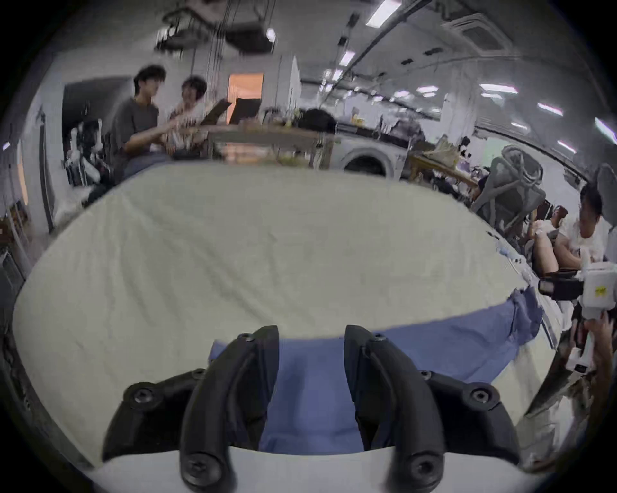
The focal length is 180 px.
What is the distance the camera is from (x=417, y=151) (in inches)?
46.30

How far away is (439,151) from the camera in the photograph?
1.164m

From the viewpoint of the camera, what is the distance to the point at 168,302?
0.665 ft

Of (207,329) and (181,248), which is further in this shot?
(181,248)

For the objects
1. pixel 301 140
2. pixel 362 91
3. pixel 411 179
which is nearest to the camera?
pixel 301 140

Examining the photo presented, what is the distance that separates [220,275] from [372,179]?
35.76 inches

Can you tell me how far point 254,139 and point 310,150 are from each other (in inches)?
16.20

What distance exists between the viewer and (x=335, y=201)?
54.6cm

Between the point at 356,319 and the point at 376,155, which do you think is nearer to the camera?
the point at 356,319

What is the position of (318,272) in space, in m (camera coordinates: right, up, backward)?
(0.016, -0.042, -0.294)

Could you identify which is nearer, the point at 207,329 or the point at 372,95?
the point at 207,329

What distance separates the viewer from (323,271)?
0.978ft

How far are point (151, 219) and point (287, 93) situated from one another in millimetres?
6114

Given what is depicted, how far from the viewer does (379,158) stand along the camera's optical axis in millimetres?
1191

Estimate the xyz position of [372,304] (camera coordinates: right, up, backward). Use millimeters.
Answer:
(96, -86, -256)

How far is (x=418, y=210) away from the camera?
2.018 ft

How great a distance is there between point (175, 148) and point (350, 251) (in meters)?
1.512

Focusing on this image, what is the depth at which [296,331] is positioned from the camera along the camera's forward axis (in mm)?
209

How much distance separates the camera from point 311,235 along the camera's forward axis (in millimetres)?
374

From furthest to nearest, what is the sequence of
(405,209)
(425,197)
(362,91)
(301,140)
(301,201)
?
1. (362,91)
2. (301,140)
3. (425,197)
4. (405,209)
5. (301,201)

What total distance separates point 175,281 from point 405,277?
39.4cm

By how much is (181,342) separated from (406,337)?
0.291 m

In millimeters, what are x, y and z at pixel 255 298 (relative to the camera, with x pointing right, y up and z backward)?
(-73, -70, -238)
